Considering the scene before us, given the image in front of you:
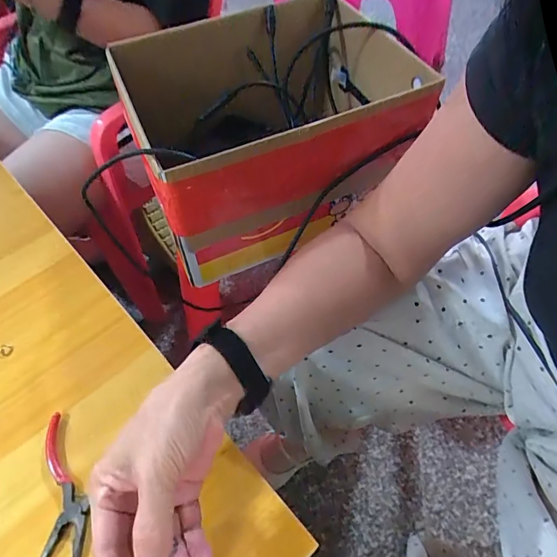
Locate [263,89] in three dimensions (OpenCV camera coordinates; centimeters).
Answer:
(-1.9, -23.0, 51.1)

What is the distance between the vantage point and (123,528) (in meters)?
0.26

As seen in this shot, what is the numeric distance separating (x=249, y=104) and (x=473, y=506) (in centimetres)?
77.3

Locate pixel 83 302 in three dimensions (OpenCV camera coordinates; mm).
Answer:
(-201, 25, 431)

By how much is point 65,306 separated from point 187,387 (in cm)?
22.4

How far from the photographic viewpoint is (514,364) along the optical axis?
45.3cm

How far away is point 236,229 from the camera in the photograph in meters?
0.43

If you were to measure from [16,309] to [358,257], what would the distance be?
0.35 meters

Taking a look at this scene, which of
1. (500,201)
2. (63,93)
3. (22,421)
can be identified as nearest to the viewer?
(500,201)

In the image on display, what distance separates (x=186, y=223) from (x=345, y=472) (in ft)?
2.04

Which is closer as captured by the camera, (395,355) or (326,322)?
(326,322)

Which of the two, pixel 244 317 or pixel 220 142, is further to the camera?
pixel 220 142

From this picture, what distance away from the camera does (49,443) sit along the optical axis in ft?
1.15

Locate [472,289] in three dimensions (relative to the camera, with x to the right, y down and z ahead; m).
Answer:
(0.205, 0.012, 0.456)

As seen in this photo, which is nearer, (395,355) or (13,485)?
(13,485)

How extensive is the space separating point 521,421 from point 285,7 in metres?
0.56

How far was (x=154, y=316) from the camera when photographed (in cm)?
103.1

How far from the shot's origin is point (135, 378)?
38.7 cm

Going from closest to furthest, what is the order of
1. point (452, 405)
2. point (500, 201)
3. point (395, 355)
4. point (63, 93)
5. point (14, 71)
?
point (500, 201)
point (395, 355)
point (452, 405)
point (63, 93)
point (14, 71)

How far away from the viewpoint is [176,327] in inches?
37.72

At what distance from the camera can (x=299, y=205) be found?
0.45 m

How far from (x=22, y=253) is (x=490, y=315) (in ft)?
1.69

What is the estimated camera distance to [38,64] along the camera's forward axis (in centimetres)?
74.4
